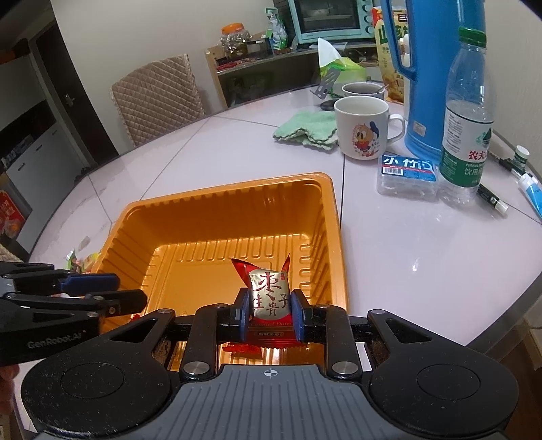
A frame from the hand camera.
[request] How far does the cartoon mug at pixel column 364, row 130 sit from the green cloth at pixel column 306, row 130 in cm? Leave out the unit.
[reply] 11.7
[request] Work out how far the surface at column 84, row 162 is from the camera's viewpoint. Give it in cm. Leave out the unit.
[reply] 254.7
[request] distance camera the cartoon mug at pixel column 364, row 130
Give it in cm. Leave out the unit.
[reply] 32.1
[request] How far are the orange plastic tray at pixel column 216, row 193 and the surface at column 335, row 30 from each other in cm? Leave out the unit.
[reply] 121.3
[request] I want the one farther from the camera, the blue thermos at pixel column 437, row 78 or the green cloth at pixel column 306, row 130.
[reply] green cloth
